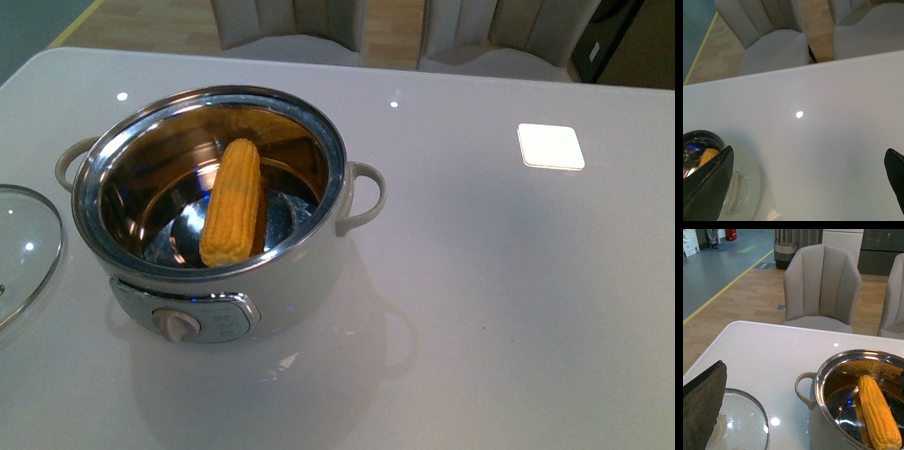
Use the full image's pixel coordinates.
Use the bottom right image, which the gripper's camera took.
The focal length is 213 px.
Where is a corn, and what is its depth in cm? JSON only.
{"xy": [879, 415], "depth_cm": 37.6}
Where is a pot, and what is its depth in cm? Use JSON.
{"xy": [817, 423], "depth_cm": 35.6}
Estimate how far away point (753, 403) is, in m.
0.506
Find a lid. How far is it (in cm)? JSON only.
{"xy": [743, 425], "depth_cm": 46.2}
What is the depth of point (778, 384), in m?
0.571
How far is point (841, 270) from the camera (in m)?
1.337
